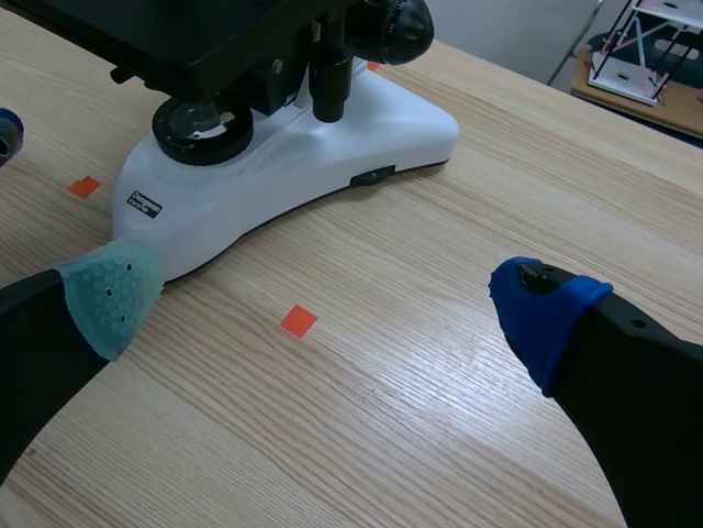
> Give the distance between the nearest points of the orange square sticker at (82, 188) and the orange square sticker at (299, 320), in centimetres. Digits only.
20
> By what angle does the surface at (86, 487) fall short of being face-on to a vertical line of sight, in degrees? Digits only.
0
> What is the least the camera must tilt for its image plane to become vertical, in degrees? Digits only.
59
